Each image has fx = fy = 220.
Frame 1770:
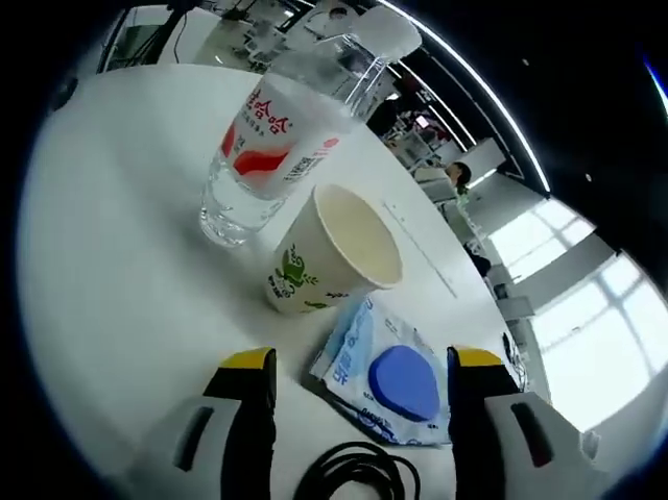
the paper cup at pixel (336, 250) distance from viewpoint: 4.0 inches
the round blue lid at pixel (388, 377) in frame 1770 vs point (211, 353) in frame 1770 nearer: point (211, 353) in frame 1770
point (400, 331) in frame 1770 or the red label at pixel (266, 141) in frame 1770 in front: the red label at pixel (266, 141) in frame 1770
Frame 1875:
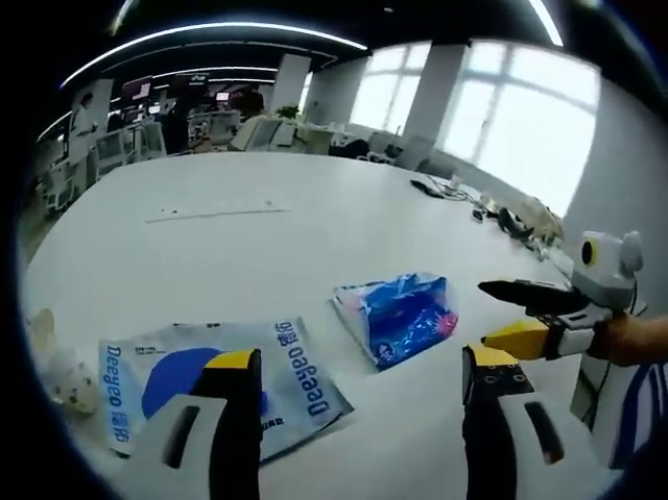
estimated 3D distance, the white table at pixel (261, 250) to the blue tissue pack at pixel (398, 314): 8.0 inches
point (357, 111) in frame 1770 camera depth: 3.7 inches
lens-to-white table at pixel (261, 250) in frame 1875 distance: 11.5 inches
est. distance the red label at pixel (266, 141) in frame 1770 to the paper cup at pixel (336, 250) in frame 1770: 2.4 inches
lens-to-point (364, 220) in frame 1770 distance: 6.1 inches
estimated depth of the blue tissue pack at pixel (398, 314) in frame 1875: 8.9 inches
